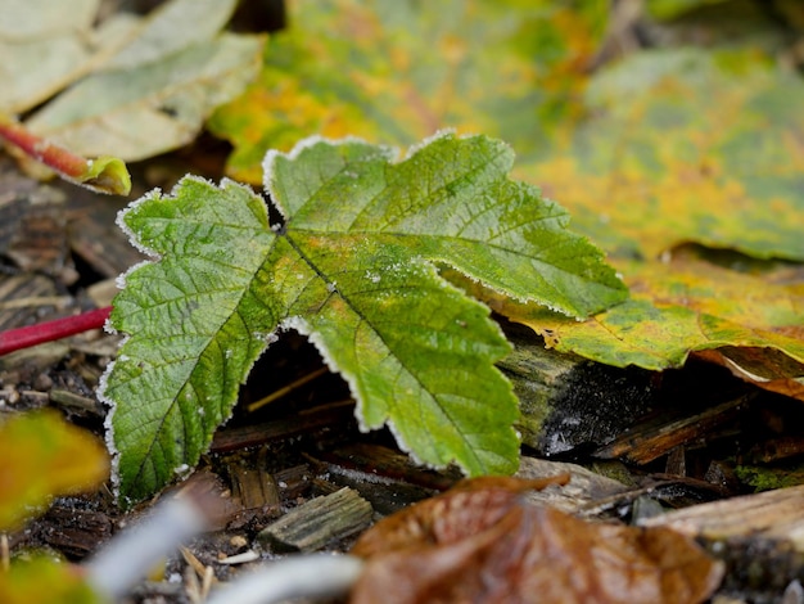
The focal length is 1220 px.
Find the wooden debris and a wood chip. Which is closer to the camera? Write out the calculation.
Wooden debris: at (671, 433), depth ≈ 21.6 cm
Wood chip: at (319, 522), depth ≈ 19.4 cm
Comparison: 19.4 < 21.6
Closer: wood chip
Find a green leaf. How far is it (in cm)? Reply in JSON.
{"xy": [340, 297], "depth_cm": 19.8}
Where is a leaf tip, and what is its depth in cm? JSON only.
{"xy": [107, 176], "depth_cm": 21.2}
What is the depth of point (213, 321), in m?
0.20
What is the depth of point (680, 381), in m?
0.23
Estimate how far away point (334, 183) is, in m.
0.22
